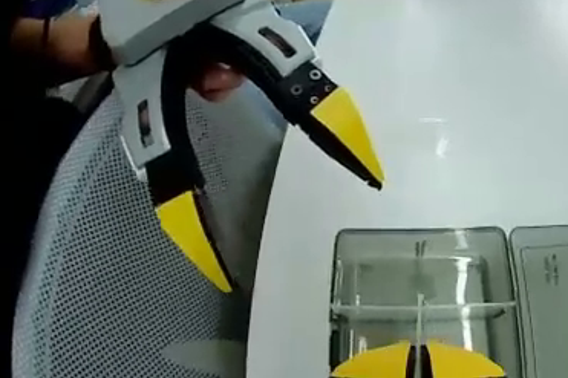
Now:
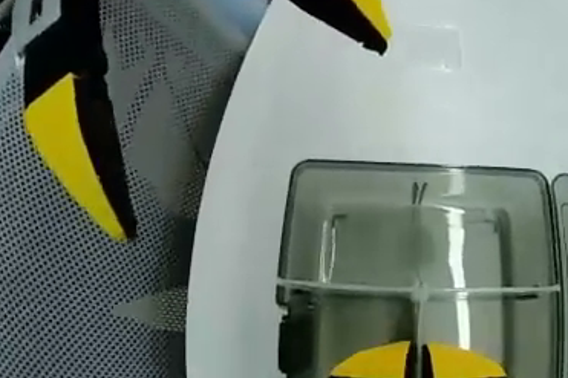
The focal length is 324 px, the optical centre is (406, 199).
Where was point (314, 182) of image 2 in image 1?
[350, 244]
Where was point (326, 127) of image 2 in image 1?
[351, 203]
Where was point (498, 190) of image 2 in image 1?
[473, 242]
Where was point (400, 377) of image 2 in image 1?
on the gripper
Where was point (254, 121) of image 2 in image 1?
[295, 199]
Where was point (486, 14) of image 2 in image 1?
[467, 100]
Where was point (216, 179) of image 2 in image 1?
[269, 243]
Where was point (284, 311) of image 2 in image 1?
[334, 327]
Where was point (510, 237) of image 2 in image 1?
[487, 273]
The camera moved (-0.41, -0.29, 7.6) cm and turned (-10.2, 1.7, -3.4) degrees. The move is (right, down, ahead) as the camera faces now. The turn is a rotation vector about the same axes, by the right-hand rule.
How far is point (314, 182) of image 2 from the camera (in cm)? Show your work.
Same point in image 1: (350, 244)
Lens distortion: small
Corrected for the turn = (350, 244) rotated by (10.2, -1.7, 3.4) degrees = (340, 182)
Disparity in x = 340 - 314 = 26 px
Pixels from centre = 340 - 406 = -66 px
Depth = (focal length * move right - pixels from centre * move ahead) / disparity = (324 * (-0.41) - (-66) * 7.6) / 26 = (-132.84 - (-501.6)) / 26 = 368.76 / 26 = 14.2 cm
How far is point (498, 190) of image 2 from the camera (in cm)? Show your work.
Same point in image 1: (473, 242)
Lens distortion: small
Corrected for the turn = (473, 242) rotated by (10.2, -1.7, 3.4) degrees = (462, 188)
Disparity in x = 462 - 498 = -36 px
Pixels from centre = 462 - 406 = 56 px
Depth = (focal length * move right - pixels from centre * move ahead) / disparity = (324 * (-0.41) - 56 * 7.6) / (-36) = (-132.84 - 425.6) / (-36) = -558.44 / (-36) = 15.5 cm
